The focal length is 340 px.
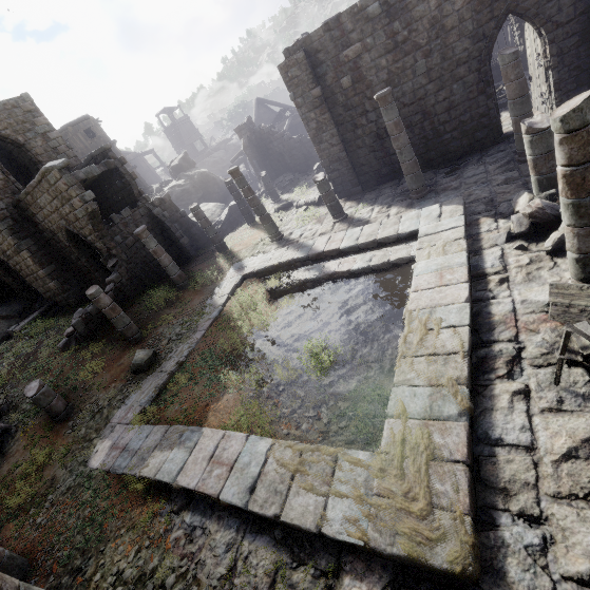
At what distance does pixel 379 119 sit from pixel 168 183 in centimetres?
2536

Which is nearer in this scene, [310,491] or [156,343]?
[310,491]

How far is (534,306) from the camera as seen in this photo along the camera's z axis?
21.1 feet

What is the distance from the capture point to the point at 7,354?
15.4 metres

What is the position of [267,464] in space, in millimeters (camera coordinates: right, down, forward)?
(-500, 3021, 6194)

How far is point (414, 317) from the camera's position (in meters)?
7.32

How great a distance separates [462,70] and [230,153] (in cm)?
4065

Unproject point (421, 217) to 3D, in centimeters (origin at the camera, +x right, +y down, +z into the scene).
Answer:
(398, -246, 1064)

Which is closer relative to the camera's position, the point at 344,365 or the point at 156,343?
the point at 344,365

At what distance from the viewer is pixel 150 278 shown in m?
17.2

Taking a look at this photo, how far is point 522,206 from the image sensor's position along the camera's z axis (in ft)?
28.0

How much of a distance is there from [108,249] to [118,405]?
8272mm

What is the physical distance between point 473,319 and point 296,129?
2909 centimetres

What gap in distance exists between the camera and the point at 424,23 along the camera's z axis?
38.4ft

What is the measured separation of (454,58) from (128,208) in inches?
616

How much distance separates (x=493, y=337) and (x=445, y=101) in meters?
10.9

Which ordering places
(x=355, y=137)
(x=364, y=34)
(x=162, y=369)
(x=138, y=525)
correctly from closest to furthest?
(x=138, y=525), (x=162, y=369), (x=364, y=34), (x=355, y=137)

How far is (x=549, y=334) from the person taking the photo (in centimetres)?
525

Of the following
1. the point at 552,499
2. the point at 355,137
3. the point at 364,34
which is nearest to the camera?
the point at 552,499

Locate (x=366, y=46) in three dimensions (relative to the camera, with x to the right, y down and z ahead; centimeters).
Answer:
(276, -959, 1264)

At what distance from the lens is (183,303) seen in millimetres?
14633

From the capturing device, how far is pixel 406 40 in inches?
478
